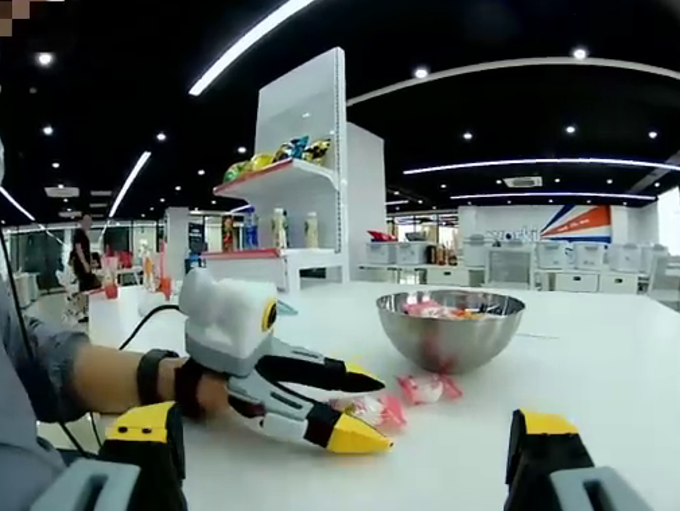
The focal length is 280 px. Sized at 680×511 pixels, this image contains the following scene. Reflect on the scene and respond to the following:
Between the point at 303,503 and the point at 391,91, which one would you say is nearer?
the point at 303,503

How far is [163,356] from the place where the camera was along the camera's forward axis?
222 millimetres

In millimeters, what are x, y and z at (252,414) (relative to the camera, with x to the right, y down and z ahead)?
(-66, 118, 181)

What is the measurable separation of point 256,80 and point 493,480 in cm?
352.5

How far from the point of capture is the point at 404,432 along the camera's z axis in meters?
0.212

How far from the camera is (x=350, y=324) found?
59.4 cm

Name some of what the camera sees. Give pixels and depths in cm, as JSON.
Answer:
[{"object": "steel bowl", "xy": [451, 331], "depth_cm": 26.5}]

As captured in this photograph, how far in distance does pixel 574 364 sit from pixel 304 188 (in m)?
1.318

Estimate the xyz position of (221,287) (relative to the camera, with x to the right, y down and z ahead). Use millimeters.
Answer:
(-87, 23, 196)

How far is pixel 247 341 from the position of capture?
7.65 inches

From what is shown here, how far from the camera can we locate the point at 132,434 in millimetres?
63

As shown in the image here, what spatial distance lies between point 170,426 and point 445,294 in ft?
1.433

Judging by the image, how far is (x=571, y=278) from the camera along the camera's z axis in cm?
169.9

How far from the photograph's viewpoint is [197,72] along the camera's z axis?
2.294m

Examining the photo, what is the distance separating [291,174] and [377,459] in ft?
3.917

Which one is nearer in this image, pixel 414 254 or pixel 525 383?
pixel 525 383

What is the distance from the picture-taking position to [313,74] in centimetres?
144.2

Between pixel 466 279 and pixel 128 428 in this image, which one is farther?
pixel 466 279
